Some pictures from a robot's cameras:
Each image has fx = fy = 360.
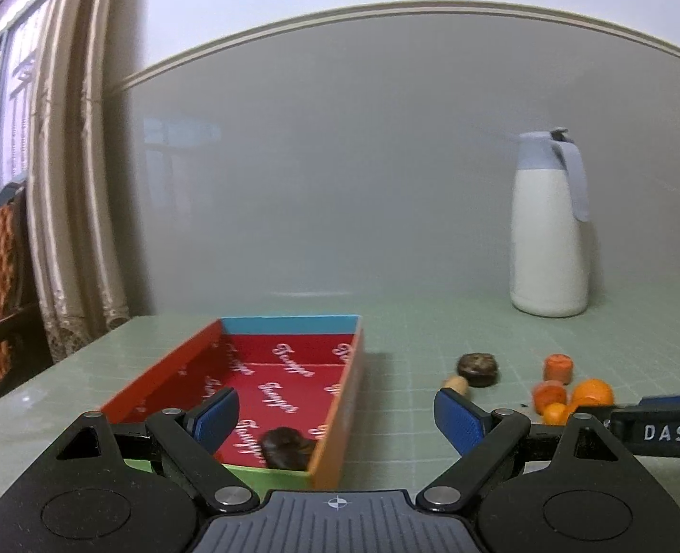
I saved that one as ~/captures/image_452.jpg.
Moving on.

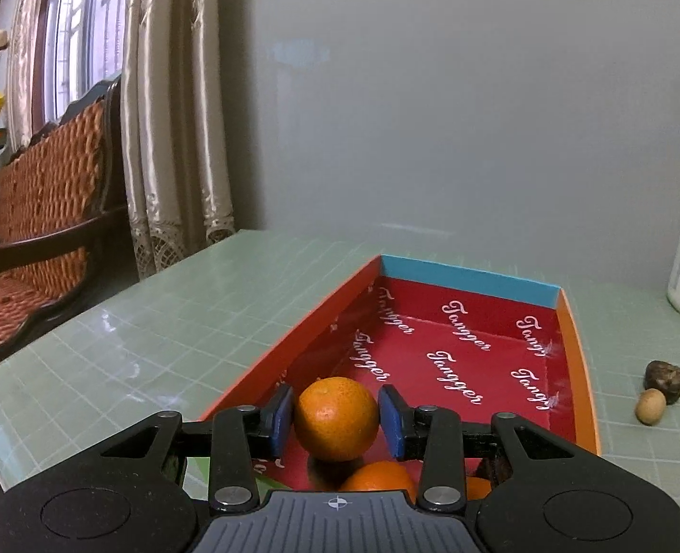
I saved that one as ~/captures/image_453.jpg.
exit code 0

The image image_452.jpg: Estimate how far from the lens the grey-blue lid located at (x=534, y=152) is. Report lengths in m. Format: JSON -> {"value_m": 0.428}
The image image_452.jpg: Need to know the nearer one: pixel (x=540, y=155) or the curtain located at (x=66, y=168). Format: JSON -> {"value": "pixel (x=540, y=155)"}
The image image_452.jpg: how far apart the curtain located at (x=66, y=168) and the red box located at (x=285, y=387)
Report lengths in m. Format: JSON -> {"value_m": 0.678}
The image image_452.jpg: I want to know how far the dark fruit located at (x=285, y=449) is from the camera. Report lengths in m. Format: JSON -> {"value_m": 0.202}
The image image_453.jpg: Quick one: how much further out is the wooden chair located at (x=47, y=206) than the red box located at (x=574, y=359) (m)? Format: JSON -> {"value_m": 0.606}
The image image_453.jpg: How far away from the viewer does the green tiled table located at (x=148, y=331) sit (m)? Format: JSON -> {"value_m": 0.312}
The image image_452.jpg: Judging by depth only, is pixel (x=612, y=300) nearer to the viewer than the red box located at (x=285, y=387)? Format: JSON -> {"value": false}
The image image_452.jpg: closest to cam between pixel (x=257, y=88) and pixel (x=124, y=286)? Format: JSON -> {"value": "pixel (x=257, y=88)"}
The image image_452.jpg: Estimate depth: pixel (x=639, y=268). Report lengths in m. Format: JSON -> {"value_m": 0.515}
